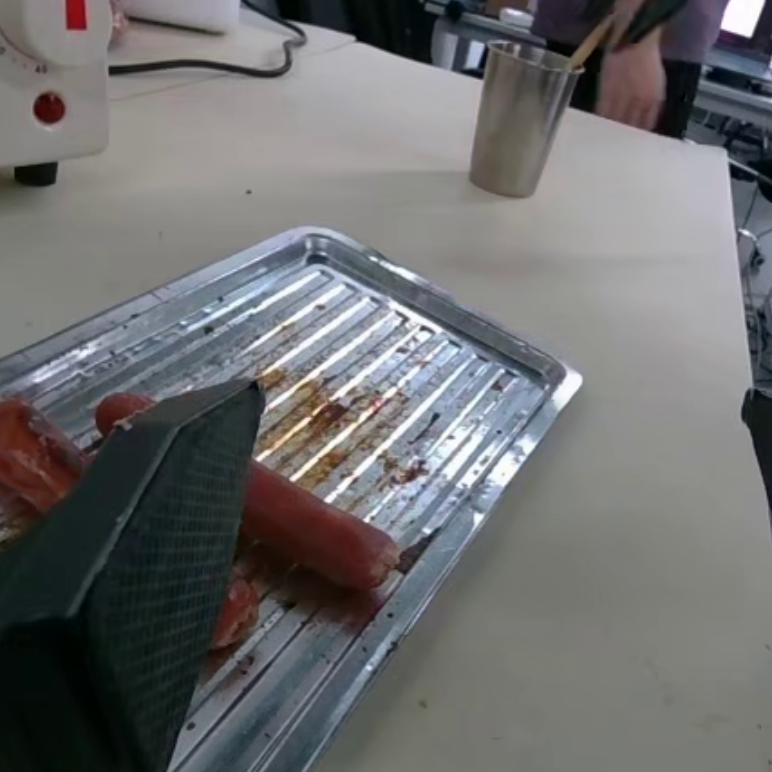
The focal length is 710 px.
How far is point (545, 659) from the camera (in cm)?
18.1
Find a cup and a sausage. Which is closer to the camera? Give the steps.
Cup: at (530, 82), depth ≈ 43.9 cm
Sausage: at (320, 537), depth ≈ 18.4 cm
Depths: 18.4 < 43.9
Answer: sausage
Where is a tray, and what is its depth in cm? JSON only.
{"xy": [409, 407], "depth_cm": 25.3}
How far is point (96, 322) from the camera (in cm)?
24.5
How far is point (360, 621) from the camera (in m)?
0.17
